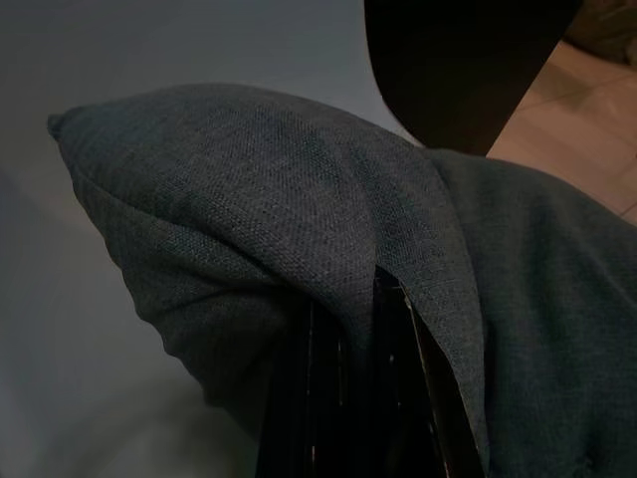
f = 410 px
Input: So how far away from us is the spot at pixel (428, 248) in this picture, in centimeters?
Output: 11.4 cm, roughly.
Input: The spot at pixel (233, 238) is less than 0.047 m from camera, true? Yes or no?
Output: No
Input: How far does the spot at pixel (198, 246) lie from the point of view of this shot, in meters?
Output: Depth: 0.101 m.
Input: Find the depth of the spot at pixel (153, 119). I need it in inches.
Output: The depth is 5.2 in.
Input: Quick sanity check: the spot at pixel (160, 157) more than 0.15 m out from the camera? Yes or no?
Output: No
